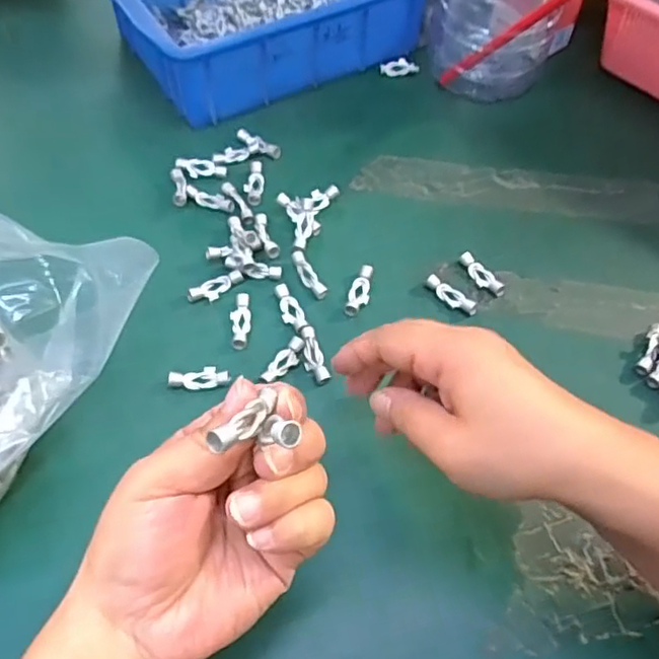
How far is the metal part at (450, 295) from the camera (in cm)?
41.2
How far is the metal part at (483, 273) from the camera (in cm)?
42.0
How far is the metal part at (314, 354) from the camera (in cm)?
37.8
